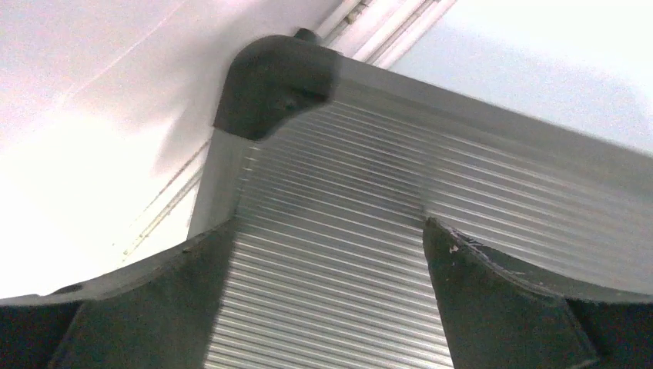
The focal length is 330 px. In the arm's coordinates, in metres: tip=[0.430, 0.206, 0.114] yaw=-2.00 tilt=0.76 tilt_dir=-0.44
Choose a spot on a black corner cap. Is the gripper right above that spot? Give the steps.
Black corner cap: at (279, 82)
Going straight down, the gripper lands at: (325, 226)
Error right in the image ≈ -0.019 m
Error up in the image ≈ 0.063 m
Image right, in the arm's axes = (cos(yaw), sin(yaw)) = (cos(-2.00), sin(-2.00)) = (-0.416, -0.909)
Image up, in the arm's axes = (-sin(yaw), cos(yaw)) = (0.909, -0.416)
Move = error right × image right + error up × image up = -0.019 × (-0.416, -0.909) + 0.063 × (0.909, -0.416) = (0.065, -0.009) m
Goal = tip + move = (0.430, 0.206) + (0.065, -0.009) = (0.495, 0.197) m
Length of the move = √(0.065² + (-0.009)²) = 0.066 m
Lined up (within 0.02 m)? 0.066 ≥ 0.02, so no
